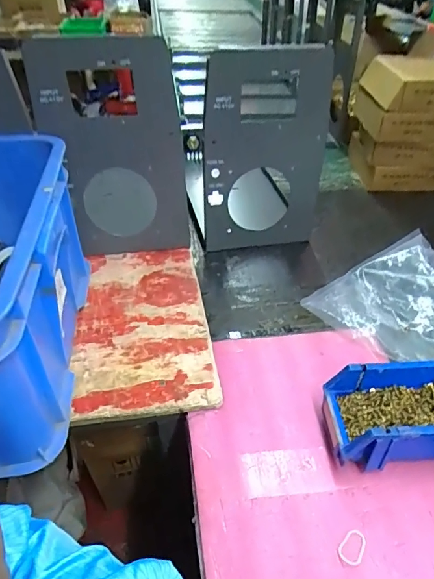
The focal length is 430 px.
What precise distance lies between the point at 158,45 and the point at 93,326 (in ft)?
1.26

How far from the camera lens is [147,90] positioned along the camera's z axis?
0.70m

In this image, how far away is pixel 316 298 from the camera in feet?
2.21

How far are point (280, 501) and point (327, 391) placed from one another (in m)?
0.14

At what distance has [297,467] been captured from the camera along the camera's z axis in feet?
1.46

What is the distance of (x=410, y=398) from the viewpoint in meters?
0.47

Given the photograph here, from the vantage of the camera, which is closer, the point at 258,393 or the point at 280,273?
the point at 258,393

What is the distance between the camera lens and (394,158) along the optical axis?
1.01m

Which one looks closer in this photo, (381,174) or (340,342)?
(340,342)

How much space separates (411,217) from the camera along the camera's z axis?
0.97 m

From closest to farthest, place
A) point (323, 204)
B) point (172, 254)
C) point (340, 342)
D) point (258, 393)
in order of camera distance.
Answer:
point (258, 393) → point (340, 342) → point (172, 254) → point (323, 204)

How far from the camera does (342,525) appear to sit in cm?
39.2

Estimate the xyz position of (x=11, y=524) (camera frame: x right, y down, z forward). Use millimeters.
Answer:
(-154, 177, 305)

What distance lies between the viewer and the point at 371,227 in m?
0.95

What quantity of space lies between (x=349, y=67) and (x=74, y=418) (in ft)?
3.96

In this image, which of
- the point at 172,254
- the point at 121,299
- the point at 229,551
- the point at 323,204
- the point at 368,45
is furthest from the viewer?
the point at 368,45

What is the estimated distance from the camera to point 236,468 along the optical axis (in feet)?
1.47

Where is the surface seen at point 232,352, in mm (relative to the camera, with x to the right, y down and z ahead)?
(22, 90, 588)

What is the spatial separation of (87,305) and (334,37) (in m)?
1.17

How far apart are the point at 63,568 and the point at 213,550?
0.495 feet

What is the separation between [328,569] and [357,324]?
0.35 metres

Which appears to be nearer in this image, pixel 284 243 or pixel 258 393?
pixel 258 393

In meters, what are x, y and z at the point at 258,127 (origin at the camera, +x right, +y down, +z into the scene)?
(0.066, -0.243, 0.717)
